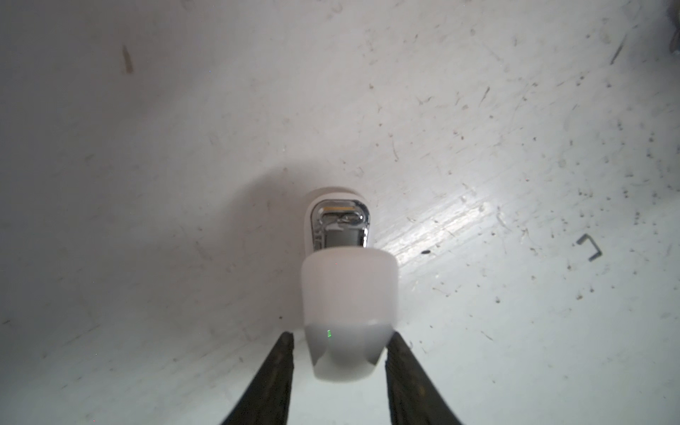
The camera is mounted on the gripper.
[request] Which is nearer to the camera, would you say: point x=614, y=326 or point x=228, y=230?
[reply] point x=228, y=230
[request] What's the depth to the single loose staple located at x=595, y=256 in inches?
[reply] 4 inches
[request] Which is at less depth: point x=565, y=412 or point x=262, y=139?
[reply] point x=262, y=139
